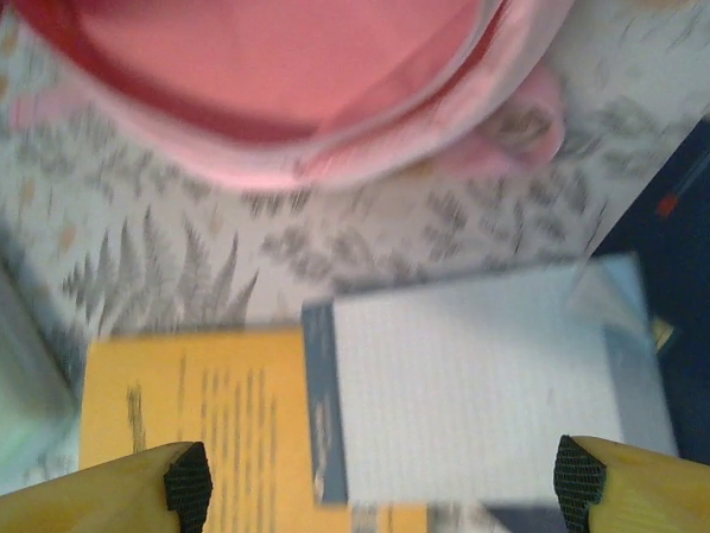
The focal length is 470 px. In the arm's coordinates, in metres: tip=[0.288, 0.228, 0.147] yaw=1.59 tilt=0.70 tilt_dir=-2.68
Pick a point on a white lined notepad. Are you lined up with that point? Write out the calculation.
White lined notepad: at (468, 392)
Going straight down, the gripper lands at: (465, 413)
Error right in the picture ≈ 0.001 m
Error up in the picture ≈ 0.008 m
Picture right, in the arm's axes = (cos(yaw), sin(yaw)) = (cos(1.59), sin(1.59)) = (-0.019, 1.000)
Picture up, in the arm's axes = (-sin(yaw), cos(yaw)) = (-1.000, -0.019)
Move = error right * picture right + error up * picture up = 0.001 * (-0.019, 1.000) + 0.008 * (-1.000, -0.019) = (-0.008, 0.001) m
Goal = tip + move = (0.288, 0.228) + (-0.008, 0.001) = (0.280, 0.229) m
Distance to move = sqrt((-0.008)^2 + 0.001^2) = 0.008 m
Lined up (within 0.02 m)? 0.008 < 0.02, so yes
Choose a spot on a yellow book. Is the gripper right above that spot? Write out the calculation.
Yellow book: at (194, 427)
Going straight down, the gripper lands at: (465, 413)
Error right in the picture ≈ -0.147 m
Error up in the picture ≈ -0.011 m
Picture right, in the arm's axes = (cos(yaw), sin(yaw)) = (cos(1.59), sin(1.59)) = (-0.019, 1.000)
Picture up, in the arm's axes = (-sin(yaw), cos(yaw)) = (-1.000, -0.019)
Move = error right * picture right + error up * picture up = -0.147 * (-0.019, 1.000) + (-0.011) * (-1.000, -0.019) = (0.014, -0.147) m
Goal = tip + move = (0.288, 0.228) + (0.014, -0.147) = (0.302, 0.081) m
Distance to move = sqrt(0.014^2 + (-0.147)^2) = 0.148 m
Lined up (within 0.02 m)? 0.148 >= 0.02, so no
